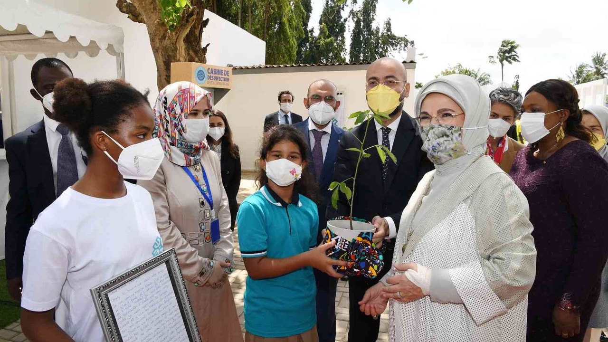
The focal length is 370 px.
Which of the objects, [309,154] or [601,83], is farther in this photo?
[601,83]

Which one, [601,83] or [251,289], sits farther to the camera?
[601,83]

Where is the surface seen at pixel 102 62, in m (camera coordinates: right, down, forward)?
(-3.54, -1.90, 6.59)

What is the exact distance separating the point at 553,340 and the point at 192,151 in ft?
7.65

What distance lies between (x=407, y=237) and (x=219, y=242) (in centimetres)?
125

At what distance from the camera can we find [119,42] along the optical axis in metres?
5.06

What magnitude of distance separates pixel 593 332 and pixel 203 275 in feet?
10.3

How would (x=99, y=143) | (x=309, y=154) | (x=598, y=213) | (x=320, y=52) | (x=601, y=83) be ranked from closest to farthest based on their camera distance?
(x=99, y=143) < (x=598, y=213) < (x=309, y=154) < (x=601, y=83) < (x=320, y=52)

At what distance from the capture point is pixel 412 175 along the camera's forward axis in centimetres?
245

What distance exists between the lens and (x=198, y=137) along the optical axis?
7.57 feet

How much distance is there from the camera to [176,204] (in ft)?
6.93

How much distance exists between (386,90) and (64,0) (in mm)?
6015

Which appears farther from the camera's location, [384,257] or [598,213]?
[384,257]

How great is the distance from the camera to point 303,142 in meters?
2.41

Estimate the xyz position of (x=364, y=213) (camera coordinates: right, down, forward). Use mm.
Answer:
(399, 277, 2473)

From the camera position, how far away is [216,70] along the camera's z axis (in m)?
7.04

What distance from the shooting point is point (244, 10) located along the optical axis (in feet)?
63.0

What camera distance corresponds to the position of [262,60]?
1695 cm

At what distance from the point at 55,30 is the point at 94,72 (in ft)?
7.94

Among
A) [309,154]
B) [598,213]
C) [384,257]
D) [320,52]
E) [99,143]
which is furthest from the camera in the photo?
[320,52]

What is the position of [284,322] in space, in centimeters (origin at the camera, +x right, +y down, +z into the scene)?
(-11, 83, 206)

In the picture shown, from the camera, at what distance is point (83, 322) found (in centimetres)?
132

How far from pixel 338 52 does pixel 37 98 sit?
93.9 feet
